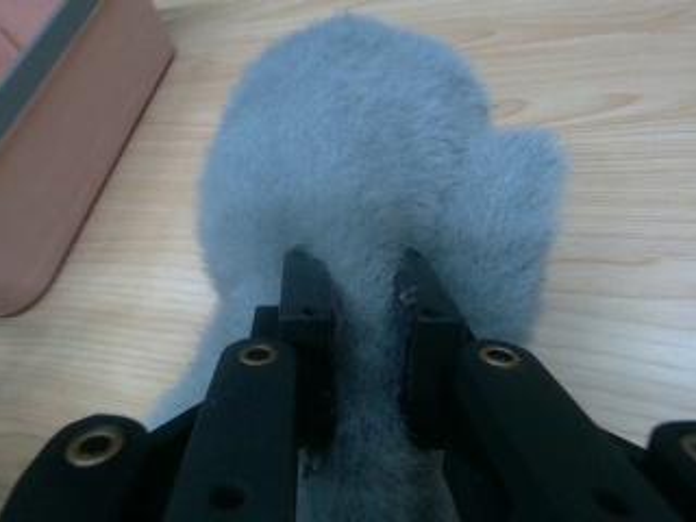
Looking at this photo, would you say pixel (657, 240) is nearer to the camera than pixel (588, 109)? Yes.
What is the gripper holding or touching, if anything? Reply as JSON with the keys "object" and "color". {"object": "fuzzy mitten", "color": "grey-blue"}
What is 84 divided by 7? 12
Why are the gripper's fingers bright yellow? The gripper's fingers are black, not bright yellow.
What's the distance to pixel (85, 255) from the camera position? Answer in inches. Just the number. 10
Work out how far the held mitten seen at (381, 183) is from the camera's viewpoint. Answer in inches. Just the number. 4
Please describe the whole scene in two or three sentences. A black two-fingered gripper reaches in from the bottom of the view, with a fuzzy grey-blue mitten between its fingers. The surface below has a light wood grain. Part of a pink box-like object with a grey rim shows at the upper left.
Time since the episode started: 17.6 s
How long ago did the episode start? 17.6 seconds
